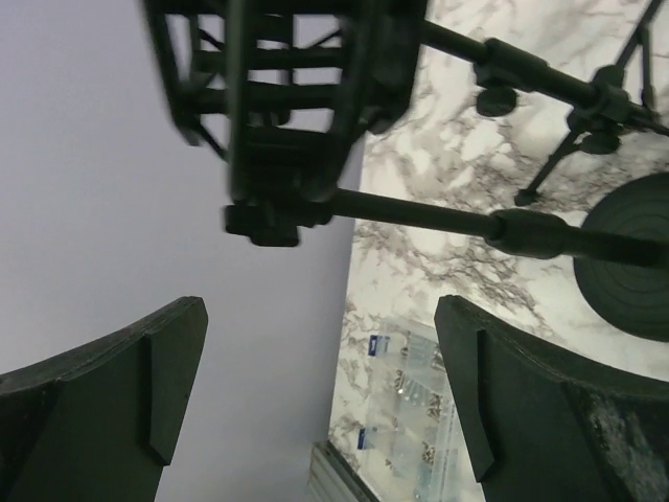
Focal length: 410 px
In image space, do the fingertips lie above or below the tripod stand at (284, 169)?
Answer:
below
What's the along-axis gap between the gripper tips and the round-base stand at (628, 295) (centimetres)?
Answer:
7 cm
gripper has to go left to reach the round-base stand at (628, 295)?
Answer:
no
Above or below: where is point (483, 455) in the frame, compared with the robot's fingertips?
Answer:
below
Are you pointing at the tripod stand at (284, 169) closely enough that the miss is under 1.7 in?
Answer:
no
